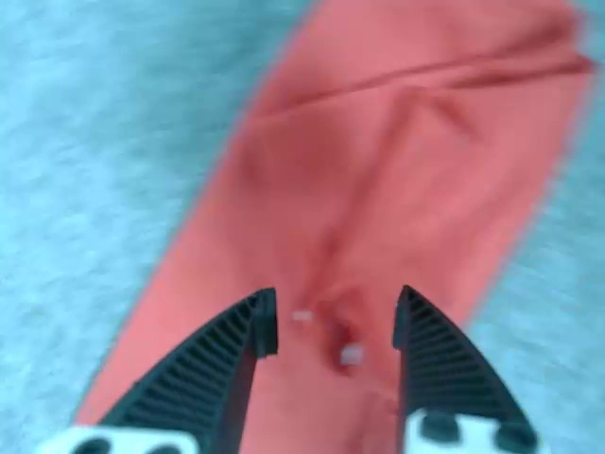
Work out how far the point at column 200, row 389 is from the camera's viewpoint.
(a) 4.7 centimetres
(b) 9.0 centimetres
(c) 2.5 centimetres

(b) 9.0 centimetres

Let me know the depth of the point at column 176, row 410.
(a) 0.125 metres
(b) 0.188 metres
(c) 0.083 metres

(c) 0.083 metres

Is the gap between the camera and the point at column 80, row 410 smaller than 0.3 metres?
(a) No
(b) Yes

(b) Yes

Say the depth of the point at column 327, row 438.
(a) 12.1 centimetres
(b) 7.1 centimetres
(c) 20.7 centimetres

(c) 20.7 centimetres

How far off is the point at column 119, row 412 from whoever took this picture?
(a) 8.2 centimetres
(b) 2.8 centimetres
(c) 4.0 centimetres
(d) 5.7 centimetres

(a) 8.2 centimetres

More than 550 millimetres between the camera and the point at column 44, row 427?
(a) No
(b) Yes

(a) No

